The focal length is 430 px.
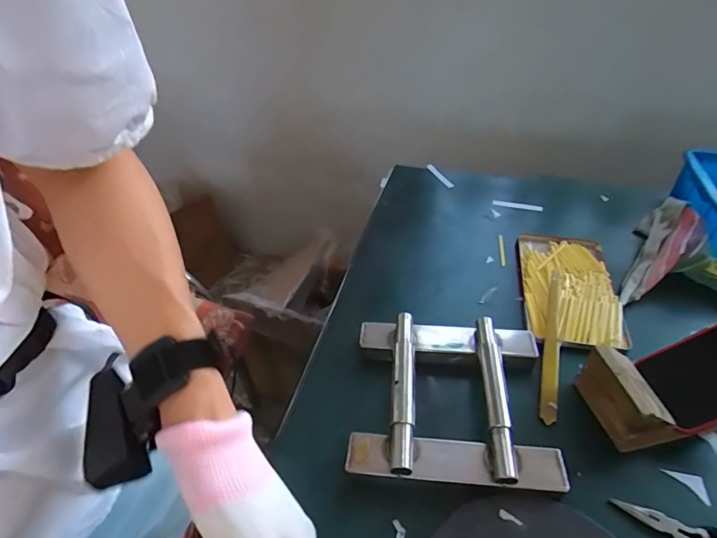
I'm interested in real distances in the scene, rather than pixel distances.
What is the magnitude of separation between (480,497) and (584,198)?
22.29 inches

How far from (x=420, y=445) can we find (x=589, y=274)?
35.1 centimetres

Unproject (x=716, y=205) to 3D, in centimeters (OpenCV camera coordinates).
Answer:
(50.0, -8.9, 60.5)

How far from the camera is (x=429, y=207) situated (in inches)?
29.92

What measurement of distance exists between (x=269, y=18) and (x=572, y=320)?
1438 mm

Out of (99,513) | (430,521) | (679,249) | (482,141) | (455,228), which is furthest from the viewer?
(482,141)

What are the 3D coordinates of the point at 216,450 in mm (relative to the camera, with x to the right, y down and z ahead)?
(-75, 96, 229)

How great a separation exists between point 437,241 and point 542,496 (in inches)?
15.57

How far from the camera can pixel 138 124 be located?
0.908 ft

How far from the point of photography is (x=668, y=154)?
2.694 ft

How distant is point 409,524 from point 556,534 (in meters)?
0.123

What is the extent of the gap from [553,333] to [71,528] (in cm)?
49.0

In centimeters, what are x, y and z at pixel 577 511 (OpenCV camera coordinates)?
(19.0, 21.1, 37.6)

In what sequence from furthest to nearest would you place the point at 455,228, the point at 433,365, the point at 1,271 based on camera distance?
the point at 455,228, the point at 433,365, the point at 1,271

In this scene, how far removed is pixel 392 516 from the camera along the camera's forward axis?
388 mm

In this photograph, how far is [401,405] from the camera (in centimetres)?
41.7

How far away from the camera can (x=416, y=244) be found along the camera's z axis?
688 mm

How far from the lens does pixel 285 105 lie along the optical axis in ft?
5.159

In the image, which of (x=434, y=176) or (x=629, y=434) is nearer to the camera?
(x=629, y=434)

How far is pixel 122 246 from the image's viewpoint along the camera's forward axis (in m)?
0.274

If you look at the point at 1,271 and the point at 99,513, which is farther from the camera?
the point at 99,513

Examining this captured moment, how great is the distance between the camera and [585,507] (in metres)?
0.380

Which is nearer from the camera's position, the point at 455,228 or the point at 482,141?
the point at 455,228
